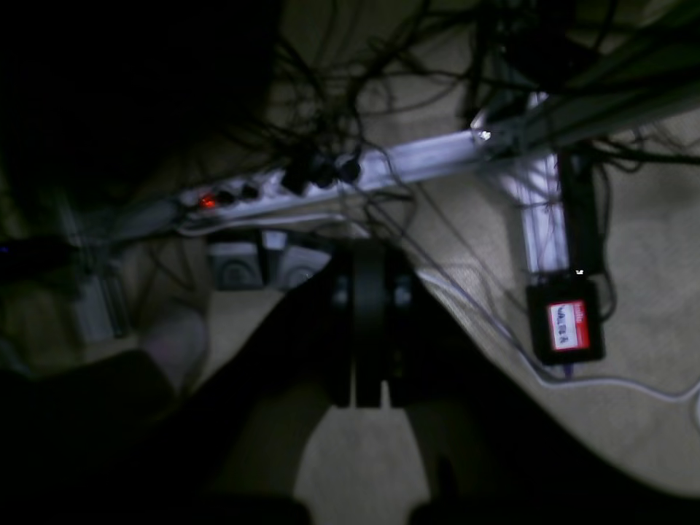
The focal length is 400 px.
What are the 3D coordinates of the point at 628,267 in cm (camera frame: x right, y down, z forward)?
(51.8, 1.0, 71.8)

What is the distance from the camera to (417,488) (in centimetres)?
78.8

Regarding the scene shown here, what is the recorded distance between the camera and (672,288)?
2.333 ft

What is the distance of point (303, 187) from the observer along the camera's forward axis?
0.60 m

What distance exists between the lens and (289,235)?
0.71 metres

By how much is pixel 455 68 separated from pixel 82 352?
0.89 meters

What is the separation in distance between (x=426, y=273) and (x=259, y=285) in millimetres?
305

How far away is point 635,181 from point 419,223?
1.300ft

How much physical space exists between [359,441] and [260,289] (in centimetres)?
36.5

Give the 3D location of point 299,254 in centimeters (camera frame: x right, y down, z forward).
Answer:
(-8.8, -1.5, 69.9)

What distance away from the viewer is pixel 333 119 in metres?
0.70

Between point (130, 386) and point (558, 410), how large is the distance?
0.80m

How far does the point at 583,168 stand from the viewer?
61.1cm

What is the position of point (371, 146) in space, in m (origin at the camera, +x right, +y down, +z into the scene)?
(0.036, -0.193, 0.661)

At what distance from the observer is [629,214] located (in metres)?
0.70

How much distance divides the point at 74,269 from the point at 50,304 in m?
0.15

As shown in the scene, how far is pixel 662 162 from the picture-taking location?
26.87 inches

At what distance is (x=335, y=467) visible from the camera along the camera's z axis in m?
0.81
